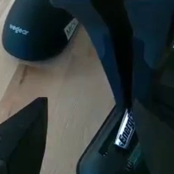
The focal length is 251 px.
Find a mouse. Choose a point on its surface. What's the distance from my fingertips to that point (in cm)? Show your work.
Where the fingertips would meet: pixel (90, 108), depth ≈ 11.0 cm
Mouse: pixel (37, 32), depth ≈ 20.4 cm
Forward = object depth − fingertip depth = 20.4 − 11.0 = 9.4 cm
Right of the fingertips ≈ -3.5 cm
Down from the fingertips ≈ -4.6 cm
Straight-line distance = √(forward² + right² + down²) = √(9.4² + (-3.5)² + (-4.6)²) = 11.0 cm
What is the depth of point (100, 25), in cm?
13.5
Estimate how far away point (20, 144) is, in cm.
6.5
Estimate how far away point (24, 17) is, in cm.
20.6
